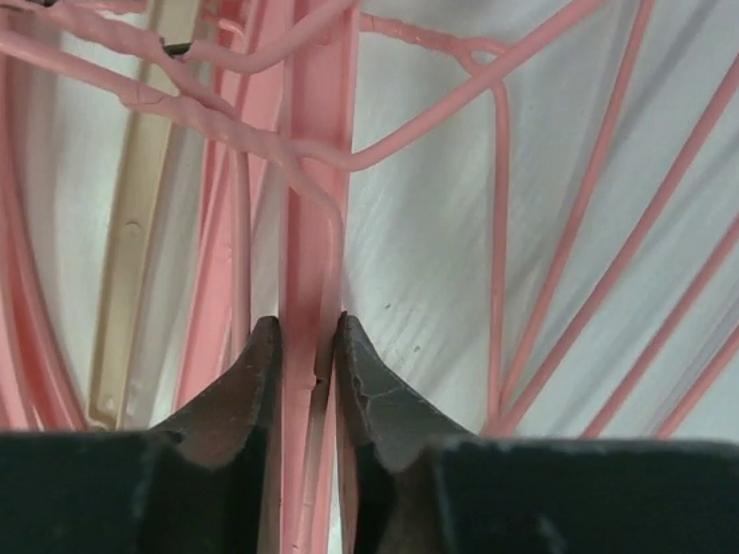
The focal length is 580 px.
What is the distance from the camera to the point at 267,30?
0.186m

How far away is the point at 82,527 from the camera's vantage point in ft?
0.099

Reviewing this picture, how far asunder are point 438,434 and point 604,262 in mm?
155

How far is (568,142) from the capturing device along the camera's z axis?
0.651 ft

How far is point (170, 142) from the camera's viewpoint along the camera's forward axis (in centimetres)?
20.3

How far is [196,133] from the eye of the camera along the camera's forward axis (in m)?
0.204

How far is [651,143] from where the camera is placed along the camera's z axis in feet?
0.646

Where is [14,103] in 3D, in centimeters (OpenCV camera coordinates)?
(-13.5, -6.6, 20.6)

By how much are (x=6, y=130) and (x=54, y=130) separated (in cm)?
1.9

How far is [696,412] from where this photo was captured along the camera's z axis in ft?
0.752

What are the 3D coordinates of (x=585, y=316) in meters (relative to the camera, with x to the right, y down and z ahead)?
(0.078, 0.014, 0.218)

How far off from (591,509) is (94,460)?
28 millimetres

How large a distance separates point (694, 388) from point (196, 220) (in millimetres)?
196

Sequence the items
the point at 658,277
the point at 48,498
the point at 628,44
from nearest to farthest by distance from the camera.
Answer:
1. the point at 48,498
2. the point at 628,44
3. the point at 658,277

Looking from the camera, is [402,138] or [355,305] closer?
[402,138]

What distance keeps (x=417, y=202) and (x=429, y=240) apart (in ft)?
0.048

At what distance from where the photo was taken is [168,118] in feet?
0.638

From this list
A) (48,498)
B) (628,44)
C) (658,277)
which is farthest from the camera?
(658,277)

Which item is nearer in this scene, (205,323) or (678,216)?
(678,216)

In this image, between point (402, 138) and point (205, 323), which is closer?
point (402, 138)

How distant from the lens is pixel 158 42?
185mm

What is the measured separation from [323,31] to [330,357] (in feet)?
0.246

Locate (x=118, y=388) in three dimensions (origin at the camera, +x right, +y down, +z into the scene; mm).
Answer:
(-107, 47, 238)
